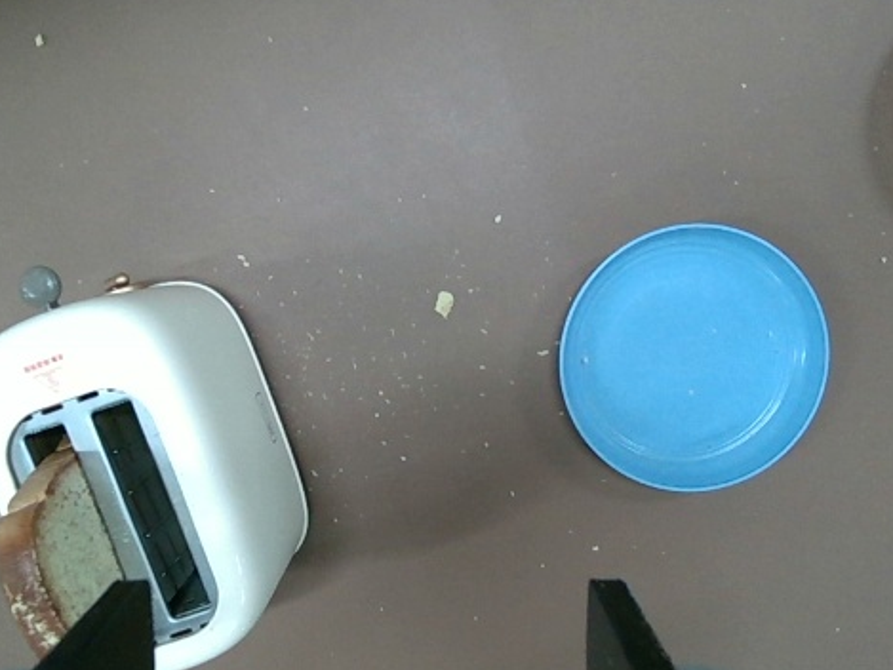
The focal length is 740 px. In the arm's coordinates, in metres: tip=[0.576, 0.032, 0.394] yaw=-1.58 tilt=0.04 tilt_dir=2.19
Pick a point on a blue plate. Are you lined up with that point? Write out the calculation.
Blue plate: at (694, 337)
Going straight down, the gripper lands at: (425, 338)
Error right in the image ≈ 0.202 m
Error up in the image ≈ -0.003 m
Image right, in the arm's axes = (cos(yaw), sin(yaw)) = (cos(-1.58), sin(-1.58)) = (-0.009, -1.000)
Image up, in the arm's axes = (-sin(yaw), cos(yaw)) = (1.000, -0.009)
Move = error right × image right + error up × image up = 0.202 × (-0.009, -1.000) + (-0.003) × (1.000, -0.009) = (-0.005, -0.202) m
Goal = tip + move = (0.576, 0.032) + (-0.005, -0.202) = (0.571, -0.170) m
Length of the move = √((-0.005)² + (-0.202)²) = 0.202 m
Lined up (within 0.02 m)? 0.202 ≥ 0.02, so no
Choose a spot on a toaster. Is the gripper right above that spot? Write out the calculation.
Toaster: at (139, 374)
Going straight down, the gripper lands at: (425, 338)
Error right in the image ≈ -0.153 m
Error up in the image ≈ 0.006 m (measured parallel to the ground, though from here the point appears below the landing spot)
Image right, in the arm's axes = (cos(yaw), sin(yaw)) = (cos(-1.58), sin(-1.58)) = (-0.009, -1.000)
Image up, in the arm's axes = (-sin(yaw), cos(yaw)) = (1.000, -0.009)
Move = error right × image right + error up × image up = -0.153 × (-0.009, -1.000) + 0.006 × (1.000, -0.009) = (0.007, 0.153) m
Goal = tip + move = (0.576, 0.032) + (0.007, 0.153) = (0.583, 0.185) m
Length of the move = √(0.007² + 0.153²) = 0.153 m
Lined up (within 0.02 m)? 0.153 ≥ 0.02, so no
